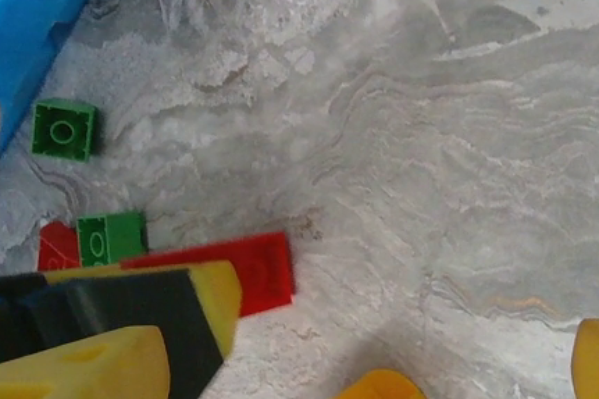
For alignment with the gripper, which side of the frame should the stray green brick at (x=64, y=125) be shifted toward?
Options: right | left
=> right
Based on the image, should the gripper go right or left to line up with the red lego at (x=259, y=257)?
Options: left | right
=> left
Suppose the gripper extends 200 mm forward. Do the fingertips end up short of the point level with the red lego at (x=259, y=257)?
Options: No | Yes
=> No
